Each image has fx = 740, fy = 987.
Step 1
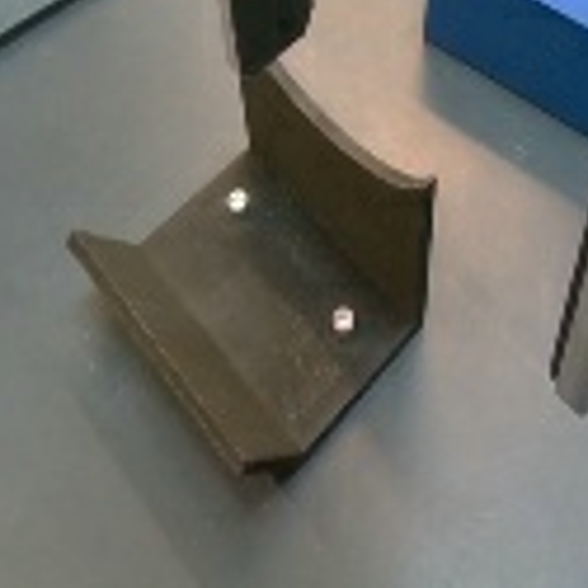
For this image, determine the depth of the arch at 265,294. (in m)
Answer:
0.348m
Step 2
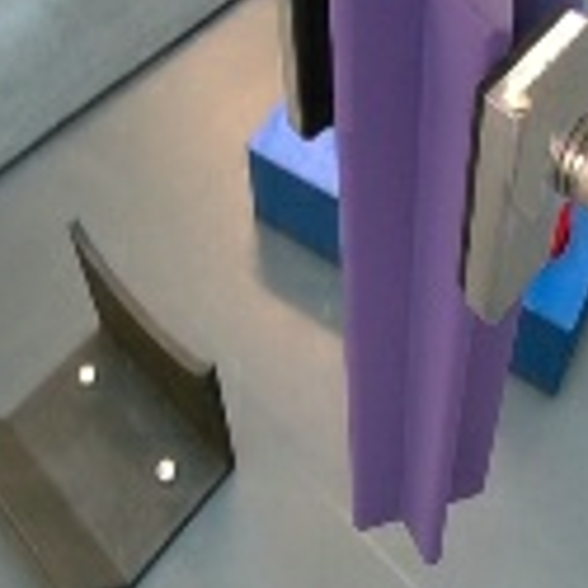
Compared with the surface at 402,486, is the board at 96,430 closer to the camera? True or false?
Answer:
False
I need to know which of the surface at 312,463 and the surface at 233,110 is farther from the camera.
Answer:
The surface at 233,110
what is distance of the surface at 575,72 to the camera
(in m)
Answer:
0.100m
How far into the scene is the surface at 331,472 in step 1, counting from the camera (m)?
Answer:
0.312m
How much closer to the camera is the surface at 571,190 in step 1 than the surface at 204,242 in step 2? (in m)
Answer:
0.154m
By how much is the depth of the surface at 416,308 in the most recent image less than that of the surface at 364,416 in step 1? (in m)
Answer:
0.159m
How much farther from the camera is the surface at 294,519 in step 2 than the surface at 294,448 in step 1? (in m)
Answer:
0.105m
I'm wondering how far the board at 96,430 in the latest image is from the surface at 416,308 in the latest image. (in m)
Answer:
0.322m
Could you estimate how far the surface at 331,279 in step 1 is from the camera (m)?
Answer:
0.348m
